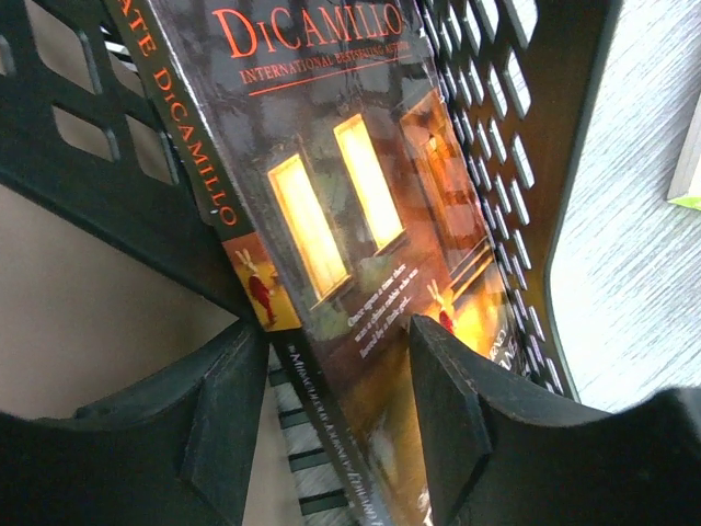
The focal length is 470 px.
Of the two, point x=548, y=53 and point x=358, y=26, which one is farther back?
Point x=358, y=26 is more distant.
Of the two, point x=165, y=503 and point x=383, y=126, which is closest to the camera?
I'd say point x=165, y=503.
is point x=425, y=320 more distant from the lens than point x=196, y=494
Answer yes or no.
yes
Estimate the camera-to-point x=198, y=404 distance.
That's 0.08 metres.
